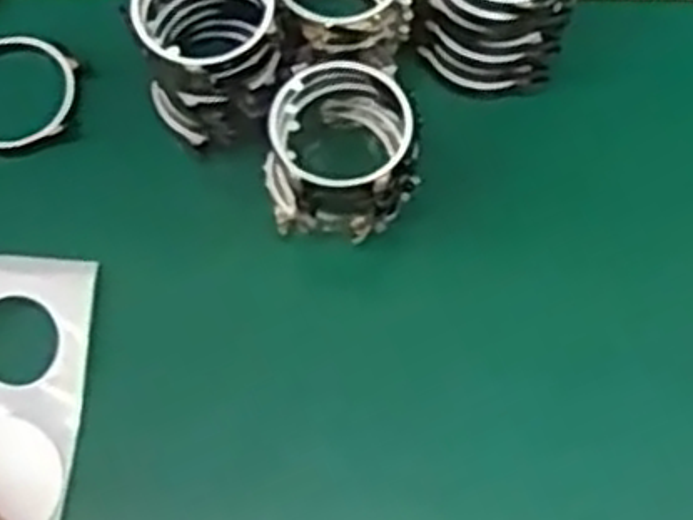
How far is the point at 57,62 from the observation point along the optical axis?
0.414m

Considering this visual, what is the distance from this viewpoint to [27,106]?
406mm

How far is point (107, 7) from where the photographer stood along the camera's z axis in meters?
0.424

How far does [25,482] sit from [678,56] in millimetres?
270

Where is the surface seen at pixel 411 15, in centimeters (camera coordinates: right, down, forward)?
(2.3, -8.4, 39.6)

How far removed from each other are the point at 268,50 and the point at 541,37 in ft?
0.318

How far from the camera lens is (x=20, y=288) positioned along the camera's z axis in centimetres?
37.7

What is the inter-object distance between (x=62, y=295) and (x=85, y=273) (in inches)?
0.44

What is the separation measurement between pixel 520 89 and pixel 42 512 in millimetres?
216

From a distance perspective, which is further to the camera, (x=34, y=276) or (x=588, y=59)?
(x=588, y=59)

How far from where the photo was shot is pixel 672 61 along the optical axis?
0.419 meters

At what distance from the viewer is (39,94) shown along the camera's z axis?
40.9 centimetres

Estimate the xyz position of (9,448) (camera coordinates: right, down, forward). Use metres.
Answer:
(-0.106, 0.059, 0.364)

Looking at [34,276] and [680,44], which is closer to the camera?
[34,276]

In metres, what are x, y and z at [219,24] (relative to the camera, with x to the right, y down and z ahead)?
(-0.044, -0.081, 0.396)

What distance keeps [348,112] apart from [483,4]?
0.060 meters

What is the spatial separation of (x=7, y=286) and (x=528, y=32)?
0.193 m

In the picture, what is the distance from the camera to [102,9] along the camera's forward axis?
423mm

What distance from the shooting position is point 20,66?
1.363 ft

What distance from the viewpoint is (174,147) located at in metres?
0.403
